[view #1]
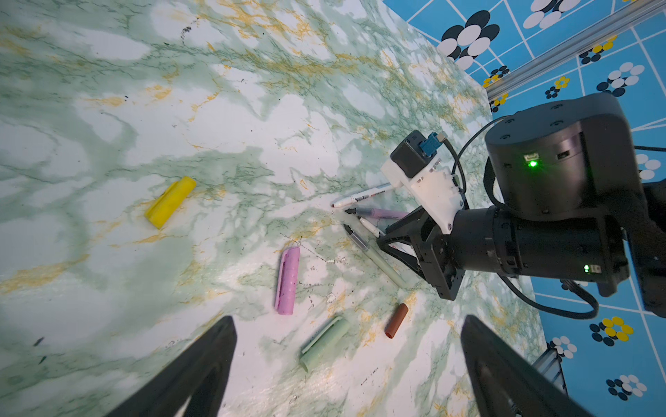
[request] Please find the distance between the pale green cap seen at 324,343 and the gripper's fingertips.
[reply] 156 millimeters
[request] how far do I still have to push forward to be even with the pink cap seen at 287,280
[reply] 99 millimeters
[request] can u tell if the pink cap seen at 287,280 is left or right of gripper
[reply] left
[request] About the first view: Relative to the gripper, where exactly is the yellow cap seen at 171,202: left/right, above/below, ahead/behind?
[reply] 133 millimeters left, then 4 millimeters up, then 95 millimeters forward
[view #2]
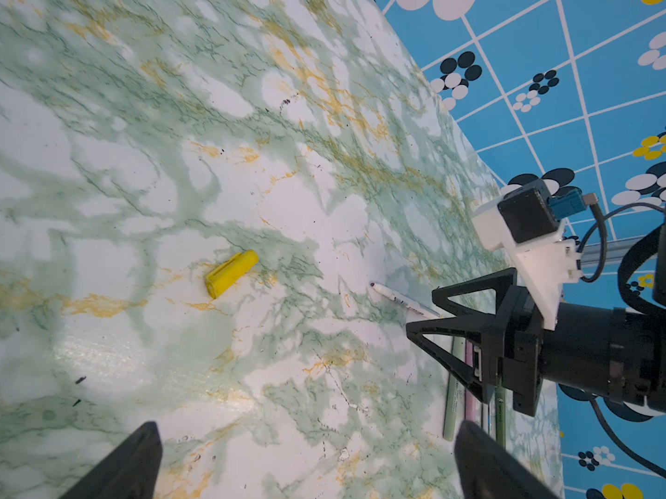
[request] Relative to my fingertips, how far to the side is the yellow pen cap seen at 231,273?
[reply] 47 millimeters left
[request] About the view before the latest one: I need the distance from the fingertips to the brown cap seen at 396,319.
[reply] 226 millimeters
